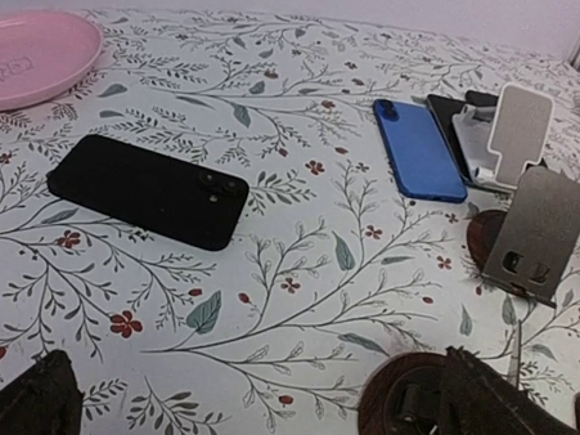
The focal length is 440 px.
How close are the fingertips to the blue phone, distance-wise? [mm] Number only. 343
